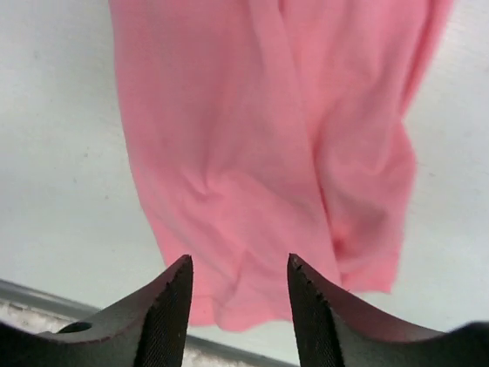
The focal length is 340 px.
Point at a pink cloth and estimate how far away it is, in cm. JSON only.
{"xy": [263, 106], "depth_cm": 20.5}
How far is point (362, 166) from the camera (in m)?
0.220
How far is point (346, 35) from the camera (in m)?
0.184
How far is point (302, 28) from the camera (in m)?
0.184
